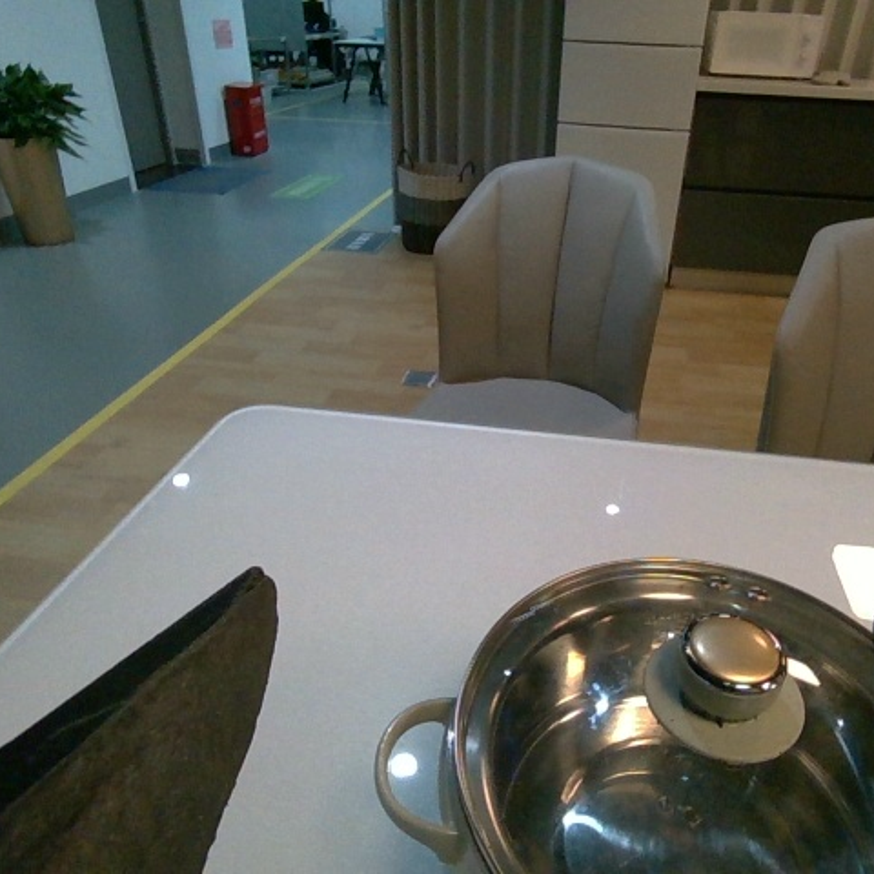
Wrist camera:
In the wrist camera frame, the gripper points at the knob at <731, 661> by going down.
Laterally, the knob at <731, 661> lies away from the gripper tips by 8.5cm to the right.
The Euclidean distance from the gripper fingertips to the pot at <527, 767> is 32.4cm.
